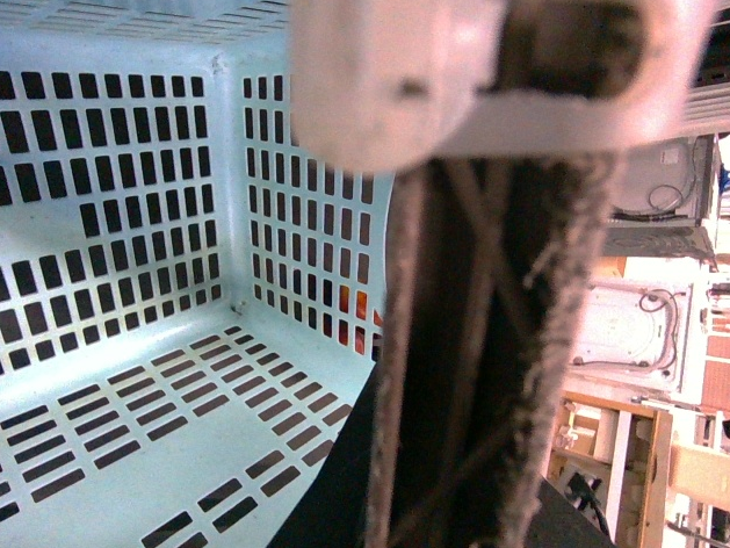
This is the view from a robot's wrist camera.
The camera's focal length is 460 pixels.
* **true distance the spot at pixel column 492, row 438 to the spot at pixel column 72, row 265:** 0.299 m.
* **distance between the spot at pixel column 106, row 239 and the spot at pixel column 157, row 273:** 0.043 m.
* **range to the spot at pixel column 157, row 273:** 0.324 m.
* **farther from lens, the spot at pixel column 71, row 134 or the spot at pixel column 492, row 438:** The spot at pixel column 71, row 134.
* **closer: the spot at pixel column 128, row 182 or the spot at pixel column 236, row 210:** The spot at pixel column 128, row 182.
